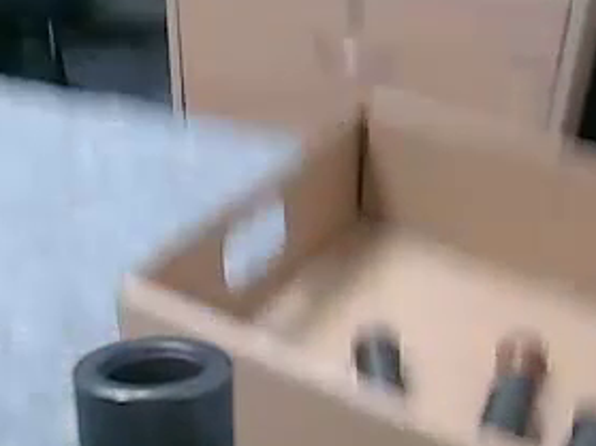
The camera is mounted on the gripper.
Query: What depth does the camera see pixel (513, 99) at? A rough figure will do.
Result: It's 117 centimetres away.
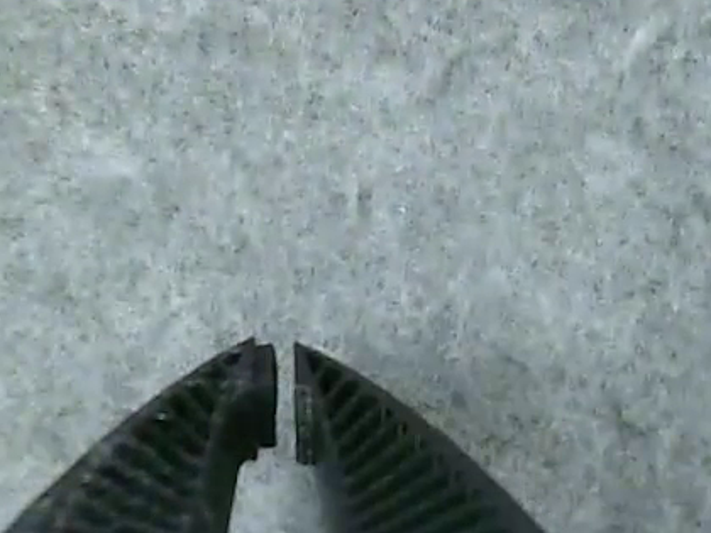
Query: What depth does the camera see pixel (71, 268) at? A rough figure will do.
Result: It's 15 centimetres away.
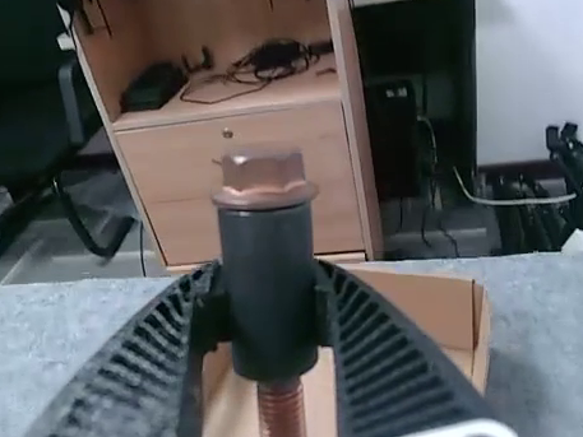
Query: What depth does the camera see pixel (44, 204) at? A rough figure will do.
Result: It's 201 centimetres away.
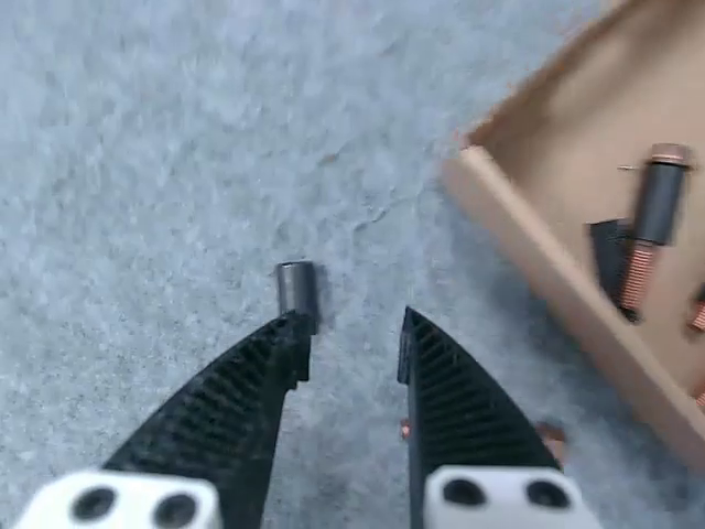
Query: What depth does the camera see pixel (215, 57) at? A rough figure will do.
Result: It's 23 centimetres away.
